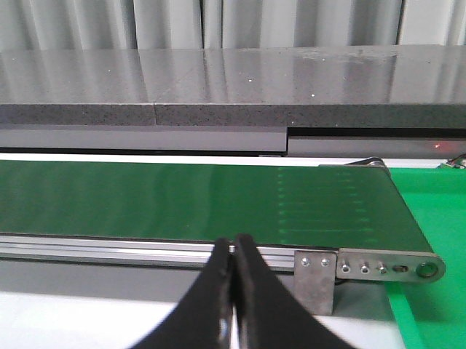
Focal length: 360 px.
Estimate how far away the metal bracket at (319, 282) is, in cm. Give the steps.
True size ≈ 3.2 cm
Edge pixels: (294, 282), (334, 282)
Size in the image = 334 − 294 = 40 px
Depth = focal length × true size ÷ size in the image = 360 × 3.2 ÷ 40 = 28.8 cm
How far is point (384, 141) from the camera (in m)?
0.57
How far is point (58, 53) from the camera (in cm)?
107.2
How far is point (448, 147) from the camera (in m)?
0.56
